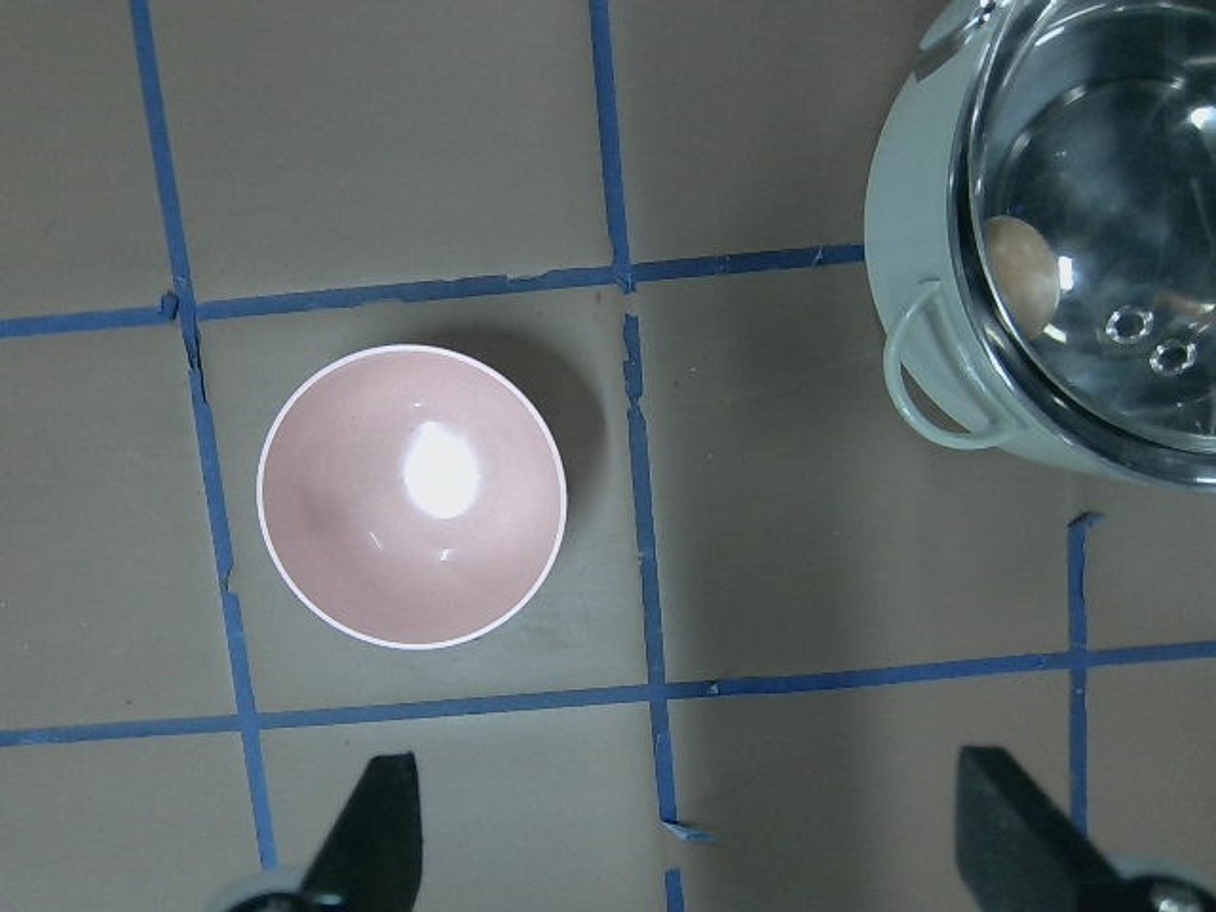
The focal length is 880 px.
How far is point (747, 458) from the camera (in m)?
0.49
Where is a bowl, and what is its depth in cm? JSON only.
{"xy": [411, 479], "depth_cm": 48.5}
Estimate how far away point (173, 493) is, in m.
0.50
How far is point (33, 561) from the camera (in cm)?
50.3
